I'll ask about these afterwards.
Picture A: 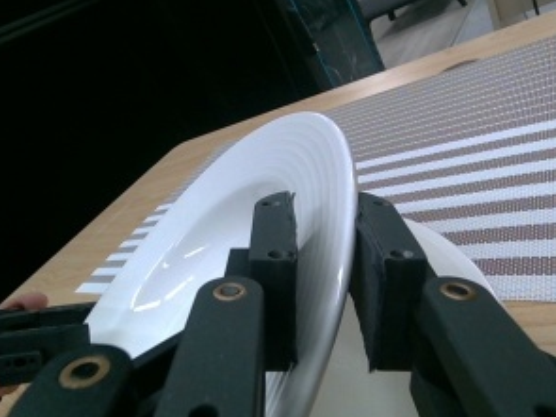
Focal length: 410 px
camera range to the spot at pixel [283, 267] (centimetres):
8
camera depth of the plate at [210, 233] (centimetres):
21
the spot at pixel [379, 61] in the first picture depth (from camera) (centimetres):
201
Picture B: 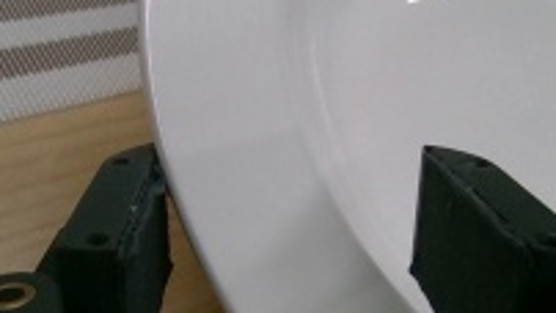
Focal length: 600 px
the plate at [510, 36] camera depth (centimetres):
18
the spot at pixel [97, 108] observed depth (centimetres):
17
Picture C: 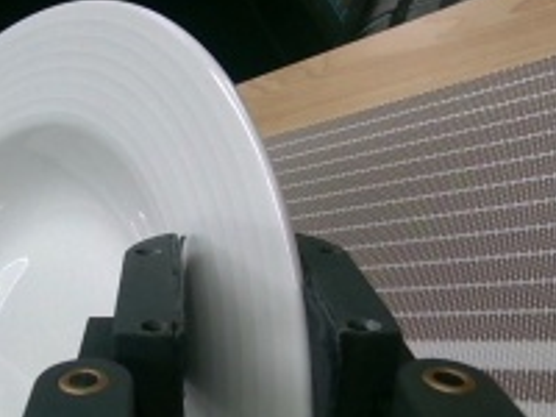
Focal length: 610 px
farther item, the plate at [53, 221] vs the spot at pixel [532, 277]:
spot at pixel [532, 277]
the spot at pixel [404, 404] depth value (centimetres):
7
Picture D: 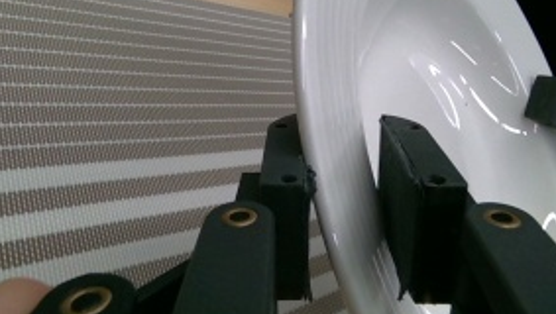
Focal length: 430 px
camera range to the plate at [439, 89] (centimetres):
18
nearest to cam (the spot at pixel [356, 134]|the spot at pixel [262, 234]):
spot at pixel [262, 234]
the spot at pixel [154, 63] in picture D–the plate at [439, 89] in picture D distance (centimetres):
19
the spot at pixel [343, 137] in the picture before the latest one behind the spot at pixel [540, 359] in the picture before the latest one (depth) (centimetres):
14
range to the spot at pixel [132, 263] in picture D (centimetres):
20
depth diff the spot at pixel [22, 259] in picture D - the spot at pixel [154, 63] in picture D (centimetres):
-10
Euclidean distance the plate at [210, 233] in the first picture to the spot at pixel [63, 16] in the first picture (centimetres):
132
